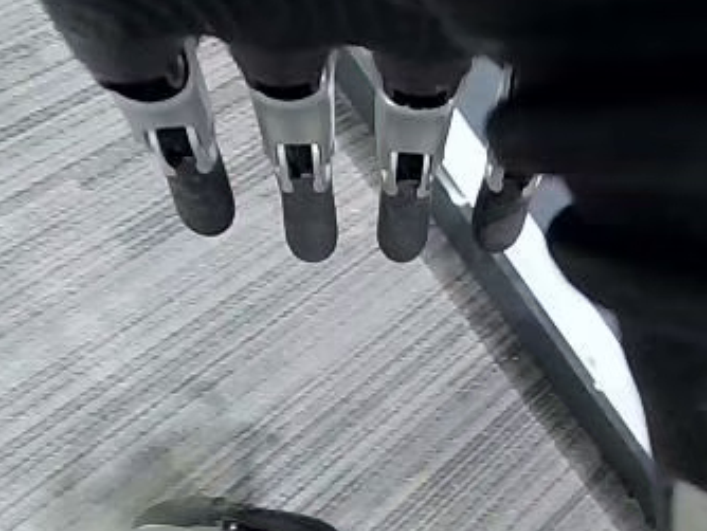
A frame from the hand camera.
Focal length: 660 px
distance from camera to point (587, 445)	605 mm.
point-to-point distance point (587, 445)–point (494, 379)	112 mm.
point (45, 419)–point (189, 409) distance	107 mm.
